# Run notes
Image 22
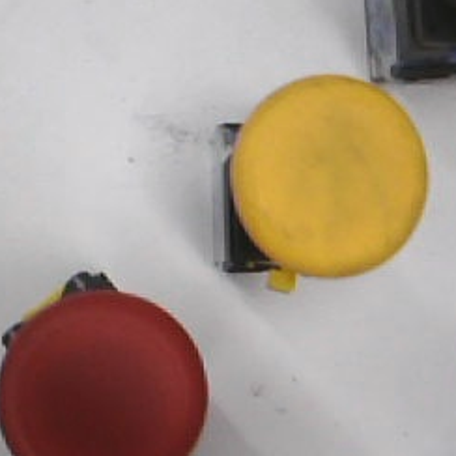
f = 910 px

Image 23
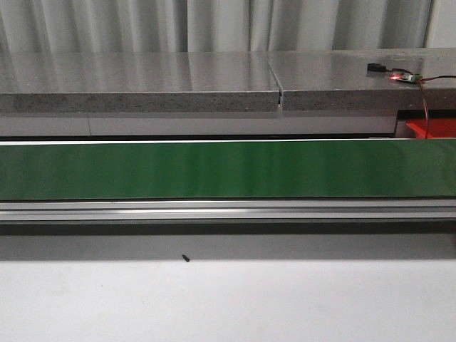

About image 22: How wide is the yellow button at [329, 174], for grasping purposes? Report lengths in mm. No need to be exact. 37
